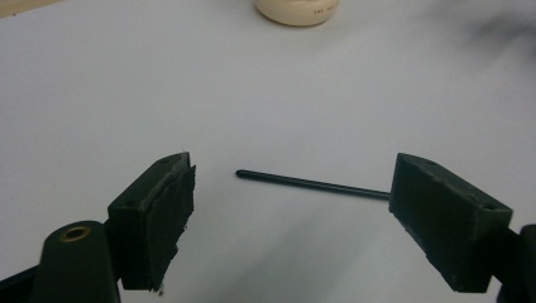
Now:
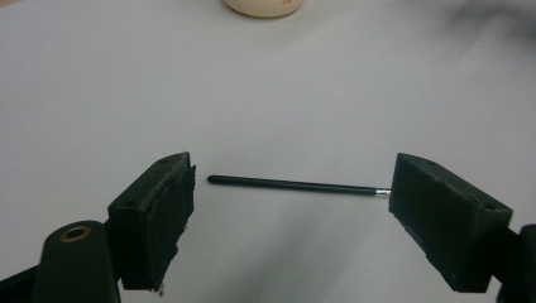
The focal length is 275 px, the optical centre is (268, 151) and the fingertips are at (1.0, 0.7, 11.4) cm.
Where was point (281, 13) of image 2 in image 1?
[311, 22]
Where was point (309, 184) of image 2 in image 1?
[313, 182]
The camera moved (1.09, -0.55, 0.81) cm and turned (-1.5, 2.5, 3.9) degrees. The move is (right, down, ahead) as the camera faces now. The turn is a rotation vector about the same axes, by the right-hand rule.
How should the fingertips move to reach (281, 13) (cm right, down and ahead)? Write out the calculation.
In image 1: (311, 22)
Lens distortion: small
Without the rotation = (311, 22) rotated by (1.5, -2.5, -3.9) degrees = (290, 12)
Shift in x = 290 - 281 = 9 px, too small to triangulate
Depth by eye ~ 29.5 cm
Right of the camera ~ 1.4 cm
Down from the camera ~ -15.0 cm
Offset = (right, down, depth) - fingertips = (1.4, -15.0, 29.5) - (1.0, 0.7, 11.4) = (0.4, -15.7, 18.1) cm
Would the fingertips close on that exact spot? no
